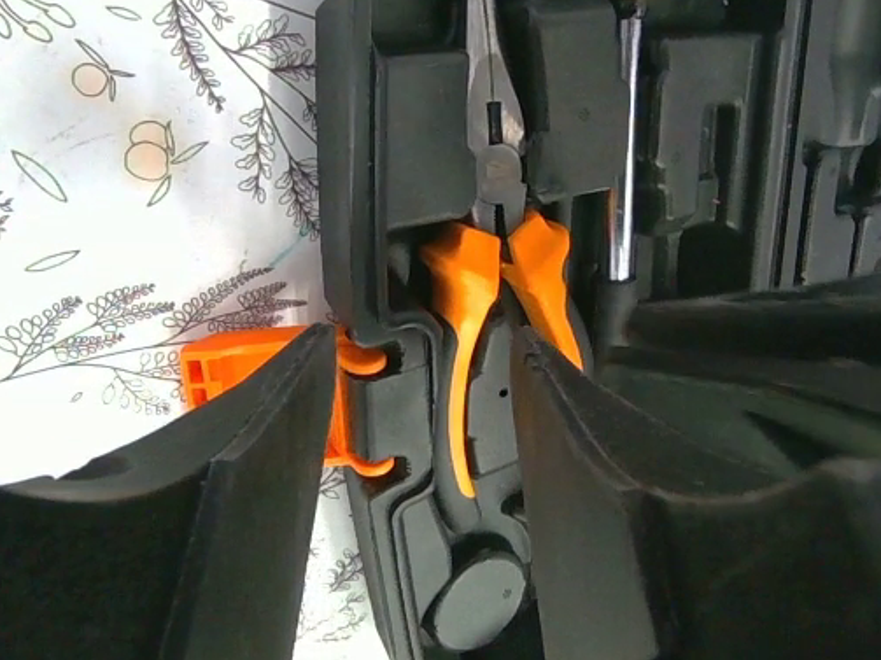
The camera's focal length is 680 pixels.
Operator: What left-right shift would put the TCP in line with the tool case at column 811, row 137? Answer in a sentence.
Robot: In the left-right direction, the tool case at column 811, row 137 is displaced from the claw by 5.2 inches right.
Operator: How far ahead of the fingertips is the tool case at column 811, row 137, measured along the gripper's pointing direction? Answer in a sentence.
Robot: Along the gripper's pointing direction, the tool case at column 811, row 137 lies ahead of the fingertips by 3.8 inches.
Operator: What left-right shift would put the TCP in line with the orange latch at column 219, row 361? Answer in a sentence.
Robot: Seen from the wrist camera, the orange latch at column 219, row 361 is offset from the fingertips by 1.9 inches left.
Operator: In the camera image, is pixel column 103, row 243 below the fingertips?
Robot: No.
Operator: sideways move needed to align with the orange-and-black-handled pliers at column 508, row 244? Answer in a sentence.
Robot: Taken left-right from the claw, the orange-and-black-handled pliers at column 508, row 244 are located 0.9 inches right.
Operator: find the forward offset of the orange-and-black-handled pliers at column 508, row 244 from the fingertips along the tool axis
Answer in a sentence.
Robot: Along the tool axis, the orange-and-black-handled pliers at column 508, row 244 sit beyond the tool tip by 1.4 inches.
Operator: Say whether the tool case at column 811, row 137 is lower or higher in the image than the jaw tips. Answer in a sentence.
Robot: The tool case at column 811, row 137 is higher in the image.
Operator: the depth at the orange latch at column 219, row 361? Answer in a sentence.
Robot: The photo places the orange latch at column 219, row 361 at a depth of 6.4 inches.
